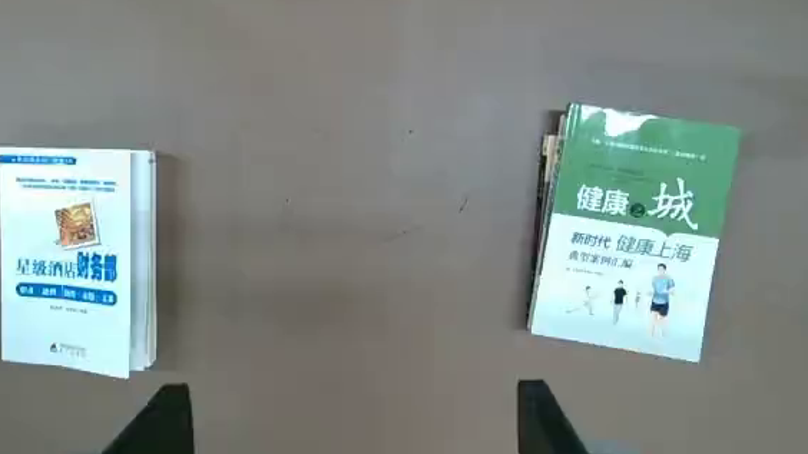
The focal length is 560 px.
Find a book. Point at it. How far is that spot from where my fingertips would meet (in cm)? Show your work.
Where the fingertips would meet: pixel (359, 384), depth ≈ 15.6 cm
Book: pixel (78, 208), depth ≈ 58.4 cm
Forward = object depth − fingertip depth = 58.4 − 15.6 = 42.8 cm
Right of the fingertips ≈ -32.2 cm
Down from the fingertips ≈ -3.5 cm
Straight-line distance = √(forward² + right² + down²) = √(42.8² + (-32.2)² + (-3.5)²) = 53.7 cm
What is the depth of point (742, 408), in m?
0.602
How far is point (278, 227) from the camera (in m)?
0.613
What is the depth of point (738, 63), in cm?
58.6
